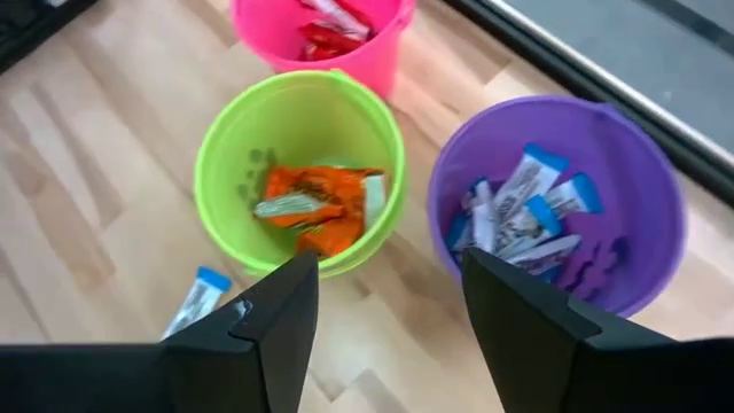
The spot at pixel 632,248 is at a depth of 24.6 centimetres.
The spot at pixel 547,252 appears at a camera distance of 28.9 centimetres.
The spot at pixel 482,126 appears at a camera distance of 25.5 centimetres.
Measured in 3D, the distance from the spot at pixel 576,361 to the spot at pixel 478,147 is 23.2 centimetres.
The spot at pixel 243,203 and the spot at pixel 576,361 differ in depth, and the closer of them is the spot at pixel 576,361.
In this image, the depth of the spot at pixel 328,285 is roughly 34.3 centimetres.
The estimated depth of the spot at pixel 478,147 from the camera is 27.7 centimetres.
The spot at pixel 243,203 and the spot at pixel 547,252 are 24.6 centimetres apart.
